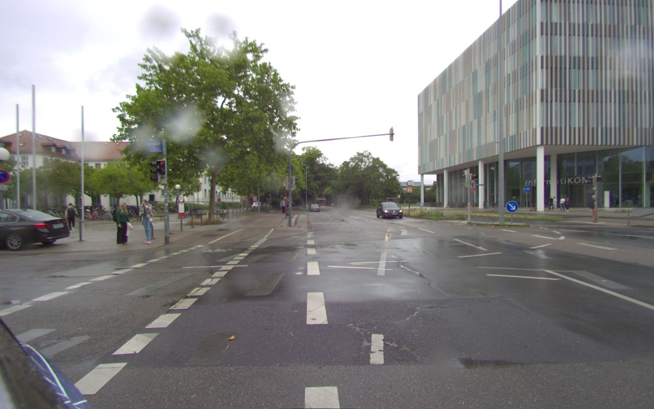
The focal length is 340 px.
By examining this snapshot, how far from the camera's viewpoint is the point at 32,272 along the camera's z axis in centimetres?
727

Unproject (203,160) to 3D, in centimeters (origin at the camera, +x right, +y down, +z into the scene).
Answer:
(-635, -226, 1828)

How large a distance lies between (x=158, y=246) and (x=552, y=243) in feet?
42.2

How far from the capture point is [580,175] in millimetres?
48992

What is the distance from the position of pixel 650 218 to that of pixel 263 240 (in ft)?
84.1

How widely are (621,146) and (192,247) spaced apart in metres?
56.5

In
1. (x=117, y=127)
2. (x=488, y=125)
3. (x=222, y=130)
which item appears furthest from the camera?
(x=488, y=125)

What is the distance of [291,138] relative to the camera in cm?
2061

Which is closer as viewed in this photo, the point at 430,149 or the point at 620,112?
the point at 620,112

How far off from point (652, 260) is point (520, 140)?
4454 centimetres

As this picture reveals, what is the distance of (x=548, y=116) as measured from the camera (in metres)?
42.2

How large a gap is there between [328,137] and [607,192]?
44.6 metres

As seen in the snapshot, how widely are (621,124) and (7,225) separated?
58.6 meters

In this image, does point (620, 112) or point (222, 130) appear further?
point (620, 112)

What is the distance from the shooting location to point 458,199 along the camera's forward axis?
74.3 meters

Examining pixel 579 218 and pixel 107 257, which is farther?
pixel 579 218

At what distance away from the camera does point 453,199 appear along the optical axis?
76.7m

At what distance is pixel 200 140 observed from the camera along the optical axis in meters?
17.8

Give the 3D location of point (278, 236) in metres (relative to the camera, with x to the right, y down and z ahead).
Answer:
(-1.95, 1.44, 15.19)

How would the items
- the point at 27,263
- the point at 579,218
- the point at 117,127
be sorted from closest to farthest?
the point at 27,263 → the point at 117,127 → the point at 579,218

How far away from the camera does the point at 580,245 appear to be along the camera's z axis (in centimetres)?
952

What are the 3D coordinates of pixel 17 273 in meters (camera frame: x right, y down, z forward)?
(-6.49, 1.46, 7.25)

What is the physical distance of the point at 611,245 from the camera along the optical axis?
29.7 ft
